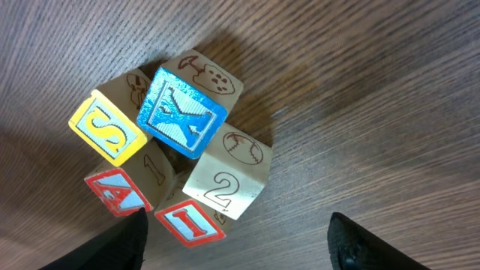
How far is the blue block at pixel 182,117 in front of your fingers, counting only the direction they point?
0.6 inches.
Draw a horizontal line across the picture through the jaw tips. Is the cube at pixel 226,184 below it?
No.
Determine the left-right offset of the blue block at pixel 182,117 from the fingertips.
Left: 0.8 inches.
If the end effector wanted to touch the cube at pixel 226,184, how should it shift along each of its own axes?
Left: 0.2 inches / up: 0.3 inches / forward: 0.6 inches.
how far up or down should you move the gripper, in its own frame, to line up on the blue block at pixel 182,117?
Up: 1.5 inches.
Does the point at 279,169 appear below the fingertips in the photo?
No.
